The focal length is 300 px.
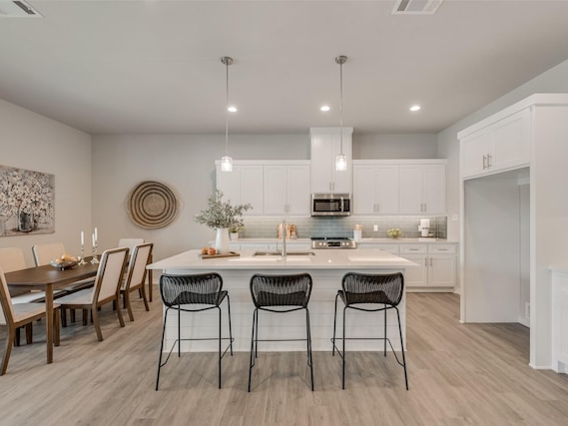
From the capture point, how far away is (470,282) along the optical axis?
366cm

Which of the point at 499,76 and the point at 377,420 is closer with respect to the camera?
the point at 377,420

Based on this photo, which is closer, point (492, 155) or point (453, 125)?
point (492, 155)

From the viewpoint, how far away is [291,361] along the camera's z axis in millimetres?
2759

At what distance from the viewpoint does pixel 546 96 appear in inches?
101

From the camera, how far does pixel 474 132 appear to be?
11.4 ft

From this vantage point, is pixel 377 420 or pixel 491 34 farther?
pixel 491 34

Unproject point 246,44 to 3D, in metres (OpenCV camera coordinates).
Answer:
(-0.35, -1.55, 2.78)

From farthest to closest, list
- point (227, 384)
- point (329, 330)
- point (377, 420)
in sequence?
point (329, 330), point (227, 384), point (377, 420)

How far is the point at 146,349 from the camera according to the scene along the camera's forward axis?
308cm

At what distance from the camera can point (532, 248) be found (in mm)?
2629

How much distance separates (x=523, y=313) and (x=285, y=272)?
3.08 metres

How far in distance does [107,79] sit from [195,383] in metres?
3.37

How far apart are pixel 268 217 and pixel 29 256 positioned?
3731 mm

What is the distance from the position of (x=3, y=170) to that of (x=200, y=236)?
296 centimetres

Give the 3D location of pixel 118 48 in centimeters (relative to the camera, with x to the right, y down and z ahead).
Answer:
(-156, -155, 286)

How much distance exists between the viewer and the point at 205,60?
3.07 m

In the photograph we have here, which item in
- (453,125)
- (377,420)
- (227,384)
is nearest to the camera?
(377,420)

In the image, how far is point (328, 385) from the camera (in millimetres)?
2379

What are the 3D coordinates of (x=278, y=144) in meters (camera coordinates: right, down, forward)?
(-0.11, -1.35, 5.87)

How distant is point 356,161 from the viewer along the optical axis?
551 centimetres

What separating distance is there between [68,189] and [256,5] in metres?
4.86

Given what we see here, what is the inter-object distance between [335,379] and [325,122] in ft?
12.9
